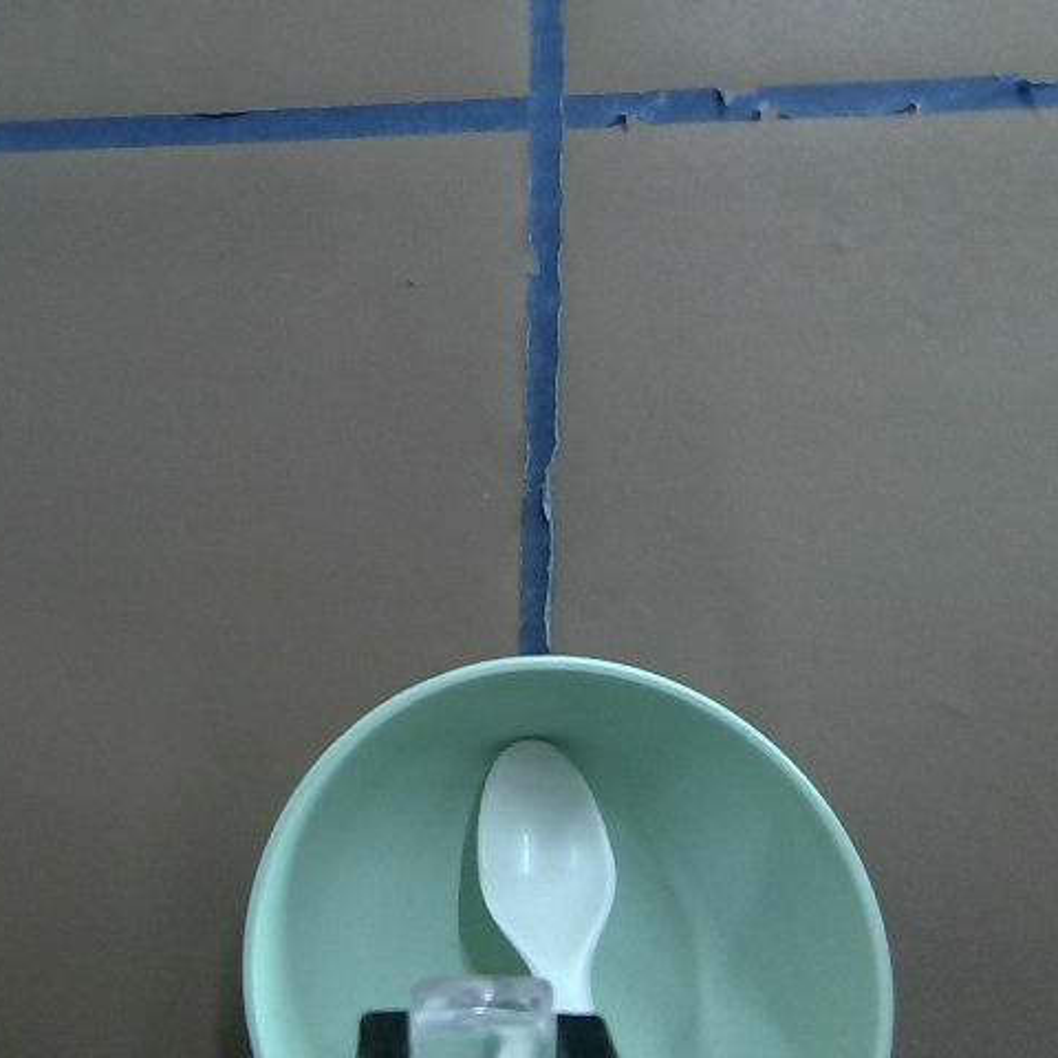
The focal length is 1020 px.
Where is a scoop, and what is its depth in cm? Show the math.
Location: (541, 836)
Edges: (481, 876), (616, 876)
Span in pixels = 616 - 481 = 135 px
Real span ~ 3.3 cm
Depth = focal length * real span / span in pixels = 1020 * 3.3 / 135 = 24.9 cm
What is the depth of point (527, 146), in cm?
29.2
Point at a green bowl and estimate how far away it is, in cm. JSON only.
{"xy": [741, 948], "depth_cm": 24.2}
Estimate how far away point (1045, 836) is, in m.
0.26
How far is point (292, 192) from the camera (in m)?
0.30
